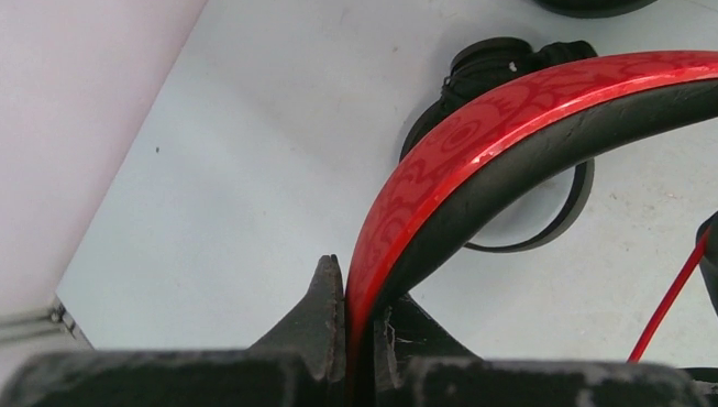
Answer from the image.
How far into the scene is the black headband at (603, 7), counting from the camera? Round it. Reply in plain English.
In this image, the depth of the black headband at (603, 7) is roughly 0.35 m.
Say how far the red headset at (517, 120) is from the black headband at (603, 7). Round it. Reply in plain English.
Straight-line distance, the red headset at (517, 120) to the black headband at (603, 7): 0.33 m.
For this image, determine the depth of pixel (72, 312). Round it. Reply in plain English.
The distance from the camera to pixel (72, 312) is 0.65 m.
